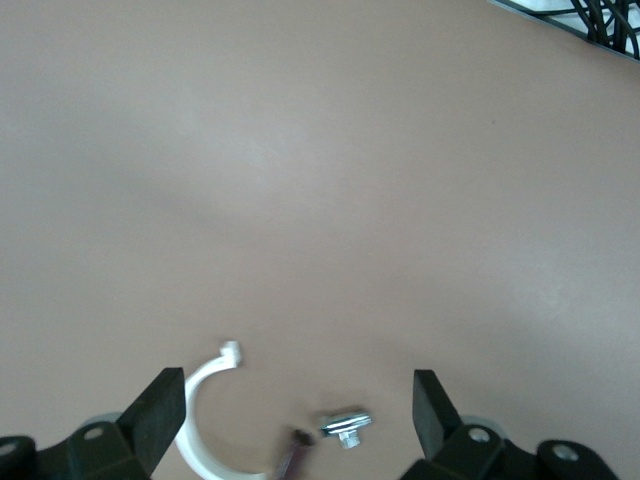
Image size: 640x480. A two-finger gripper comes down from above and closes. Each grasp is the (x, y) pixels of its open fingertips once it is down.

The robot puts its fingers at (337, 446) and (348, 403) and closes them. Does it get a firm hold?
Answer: Yes

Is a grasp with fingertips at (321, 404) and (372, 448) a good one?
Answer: No

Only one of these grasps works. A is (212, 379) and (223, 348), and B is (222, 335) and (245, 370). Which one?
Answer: B

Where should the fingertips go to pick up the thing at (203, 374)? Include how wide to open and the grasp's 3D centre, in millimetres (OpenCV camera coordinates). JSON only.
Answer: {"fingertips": [[207, 353], [220, 377]], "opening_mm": 34, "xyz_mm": [-137, 152, 485]}

